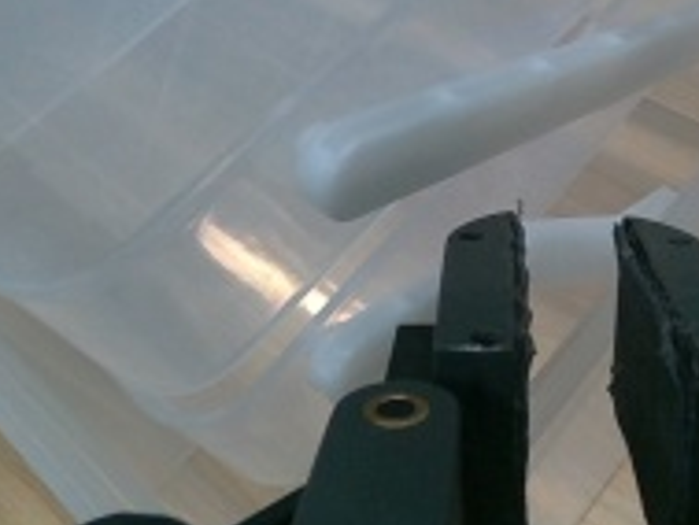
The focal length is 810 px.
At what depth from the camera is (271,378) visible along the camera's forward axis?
23.7 cm

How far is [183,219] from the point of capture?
0.278 meters

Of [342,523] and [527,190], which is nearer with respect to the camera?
[342,523]

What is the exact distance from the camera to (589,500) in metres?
0.192

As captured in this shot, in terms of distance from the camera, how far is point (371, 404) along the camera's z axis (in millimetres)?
74

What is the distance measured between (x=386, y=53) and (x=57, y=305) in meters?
0.138

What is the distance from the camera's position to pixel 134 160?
299mm

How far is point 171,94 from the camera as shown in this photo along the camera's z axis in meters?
0.311

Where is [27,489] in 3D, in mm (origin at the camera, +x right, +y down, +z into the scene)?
(-85, 61, 239)

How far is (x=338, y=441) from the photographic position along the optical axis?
0.069m

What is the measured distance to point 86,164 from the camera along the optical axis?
0.304 meters

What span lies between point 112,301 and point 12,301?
1.37 inches

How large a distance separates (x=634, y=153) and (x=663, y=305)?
0.176m

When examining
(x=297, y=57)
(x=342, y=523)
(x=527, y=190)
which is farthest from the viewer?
(x=297, y=57)

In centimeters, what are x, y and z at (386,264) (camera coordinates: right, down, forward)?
(1.2, 0.0, 24.8)

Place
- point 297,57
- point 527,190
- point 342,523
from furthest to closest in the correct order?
point 297,57 > point 527,190 > point 342,523

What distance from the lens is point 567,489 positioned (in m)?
0.194

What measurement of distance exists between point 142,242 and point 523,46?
145mm

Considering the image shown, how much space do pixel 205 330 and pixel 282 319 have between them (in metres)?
0.024

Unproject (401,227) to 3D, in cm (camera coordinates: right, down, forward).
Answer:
(1.7, -1.1, 25.3)

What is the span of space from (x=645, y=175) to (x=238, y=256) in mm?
131
